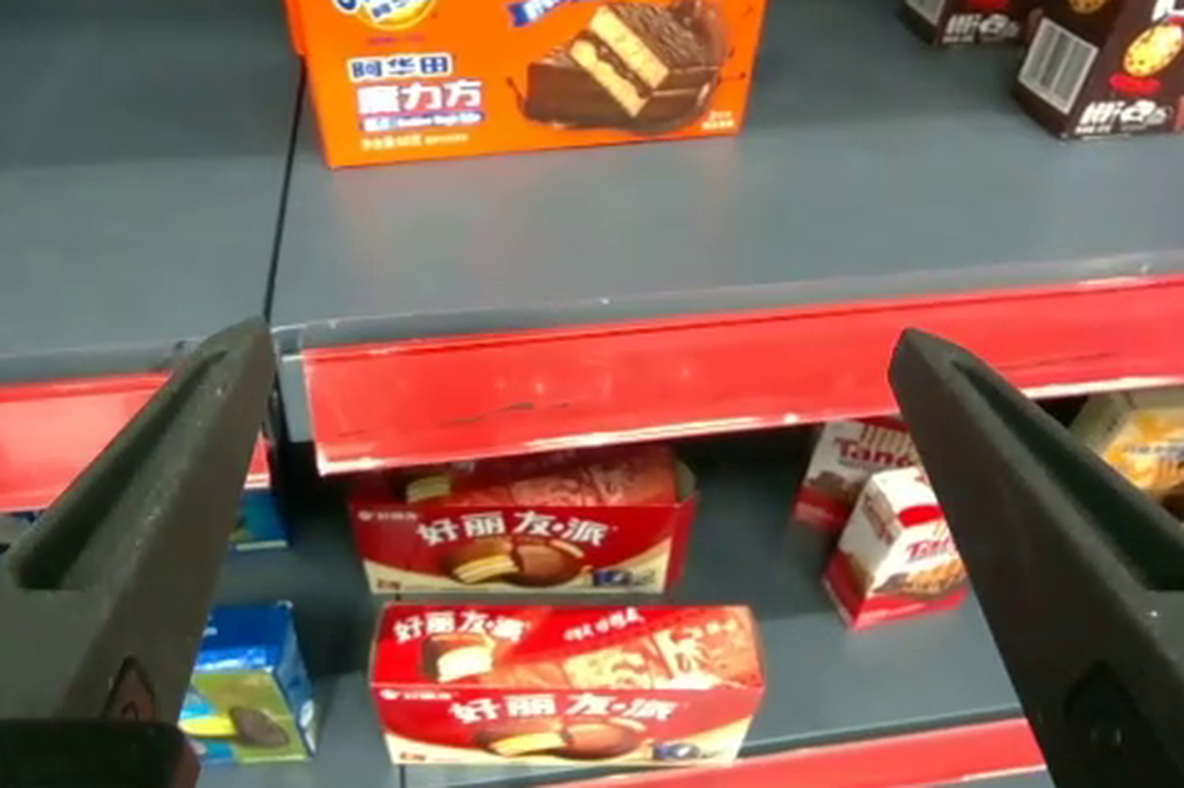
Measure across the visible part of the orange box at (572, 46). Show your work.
Actual size ≈ 16.2 cm
Opposite edges: (297, 46), (757, 46)
Size in pixels = 757 - 297 = 460 px
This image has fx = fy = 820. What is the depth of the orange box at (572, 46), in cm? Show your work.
Distance = focal length · actual size / size in pixels = 820 · 16.2 / 460 = 28.9 cm
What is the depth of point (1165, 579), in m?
0.080
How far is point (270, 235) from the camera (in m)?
0.275
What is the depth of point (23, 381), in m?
0.235
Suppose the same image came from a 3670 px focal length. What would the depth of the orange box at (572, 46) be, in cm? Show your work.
Distance = focal length · actual size / size in pixels = 3670 · 16.2 / 460 = 129.2 cm
